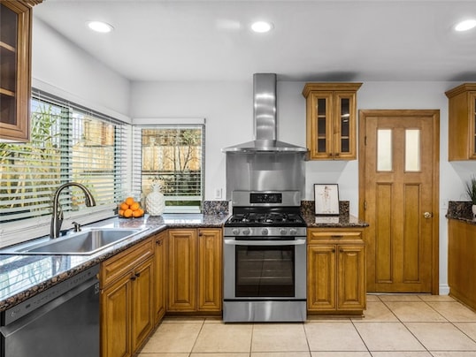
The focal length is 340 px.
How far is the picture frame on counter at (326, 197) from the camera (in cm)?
383.0
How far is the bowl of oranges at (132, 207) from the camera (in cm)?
349.2
